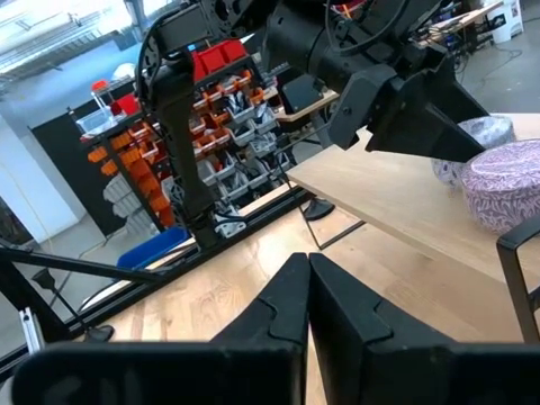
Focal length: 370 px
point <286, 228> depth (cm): 74.4
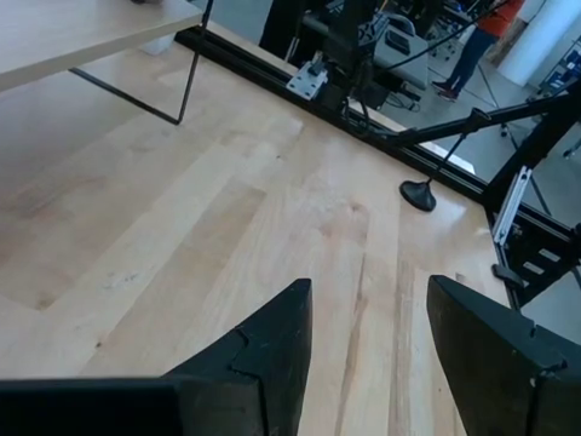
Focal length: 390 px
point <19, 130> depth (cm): 42.0
